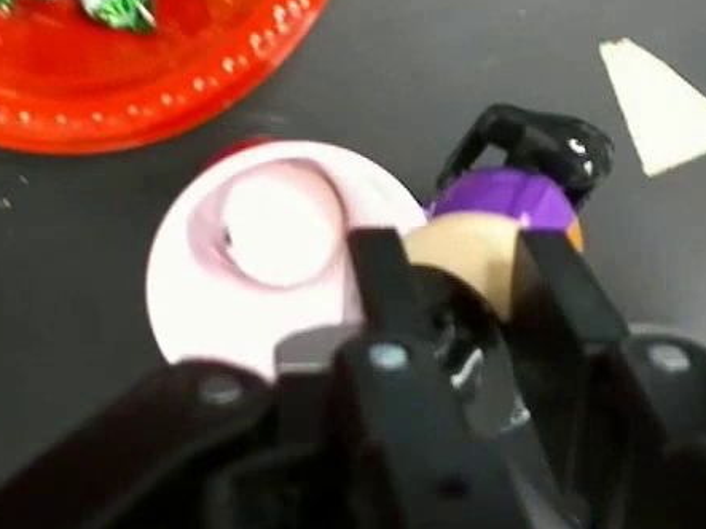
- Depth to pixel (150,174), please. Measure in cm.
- The camera is 39.7 cm from pixel (150,174).
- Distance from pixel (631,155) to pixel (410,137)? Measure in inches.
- Estimated: 3.1 in.
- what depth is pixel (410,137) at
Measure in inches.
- 16.1 in.
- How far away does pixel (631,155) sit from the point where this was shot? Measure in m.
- The depth is 0.424 m.
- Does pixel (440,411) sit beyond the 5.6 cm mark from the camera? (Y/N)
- Y.
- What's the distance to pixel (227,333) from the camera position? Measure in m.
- Roughly 0.339 m from the viewpoint.
